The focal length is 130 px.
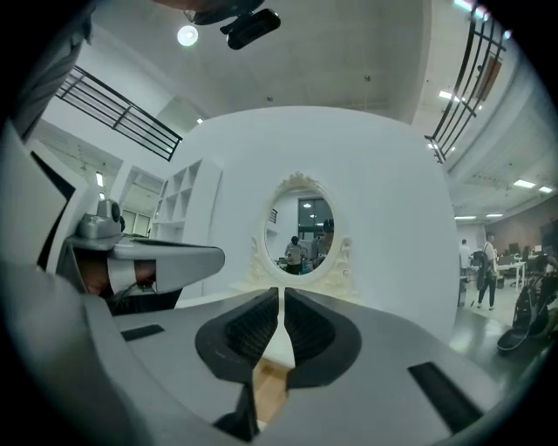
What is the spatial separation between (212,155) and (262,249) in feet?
4.708

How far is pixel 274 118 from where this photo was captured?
117.3 cm

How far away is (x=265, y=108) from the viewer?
132.1cm

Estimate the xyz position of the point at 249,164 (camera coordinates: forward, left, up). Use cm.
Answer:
(110.9, 28.4, 53.7)

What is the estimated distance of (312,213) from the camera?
79.6cm

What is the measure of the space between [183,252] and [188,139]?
3.249 m

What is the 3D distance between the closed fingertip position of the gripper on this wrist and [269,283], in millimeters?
720

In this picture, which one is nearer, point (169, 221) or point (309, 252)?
point (309, 252)

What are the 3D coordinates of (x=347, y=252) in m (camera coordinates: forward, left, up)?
(0.631, -0.343, -0.149)

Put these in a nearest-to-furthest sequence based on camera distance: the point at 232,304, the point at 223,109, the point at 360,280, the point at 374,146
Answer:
the point at 232,304 → the point at 360,280 → the point at 374,146 → the point at 223,109

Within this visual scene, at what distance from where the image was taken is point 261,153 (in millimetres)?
1085

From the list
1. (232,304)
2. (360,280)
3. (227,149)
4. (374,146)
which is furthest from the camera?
(227,149)

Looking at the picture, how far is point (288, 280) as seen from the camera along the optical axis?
2.311 ft

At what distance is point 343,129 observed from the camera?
83.4cm

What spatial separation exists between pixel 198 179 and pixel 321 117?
4.017 feet

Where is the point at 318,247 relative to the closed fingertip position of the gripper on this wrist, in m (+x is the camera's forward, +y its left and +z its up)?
(0.624, -0.222, -0.087)

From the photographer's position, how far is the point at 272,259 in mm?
824

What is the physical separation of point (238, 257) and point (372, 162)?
3.658ft

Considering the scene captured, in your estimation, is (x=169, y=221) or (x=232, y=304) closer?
(x=232, y=304)

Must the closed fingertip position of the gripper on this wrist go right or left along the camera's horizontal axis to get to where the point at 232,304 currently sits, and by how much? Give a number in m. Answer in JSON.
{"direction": "left", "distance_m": 0.025}

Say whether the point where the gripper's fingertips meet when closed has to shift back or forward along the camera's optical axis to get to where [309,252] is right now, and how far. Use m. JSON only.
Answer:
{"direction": "forward", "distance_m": 0.640}

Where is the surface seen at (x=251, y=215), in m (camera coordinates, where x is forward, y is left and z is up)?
(0.951, 0.219, 0.058)

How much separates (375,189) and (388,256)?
383 mm

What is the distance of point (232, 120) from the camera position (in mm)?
1539

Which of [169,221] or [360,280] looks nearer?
[360,280]

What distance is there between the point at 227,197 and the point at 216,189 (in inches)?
8.75

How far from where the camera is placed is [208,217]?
1.118m
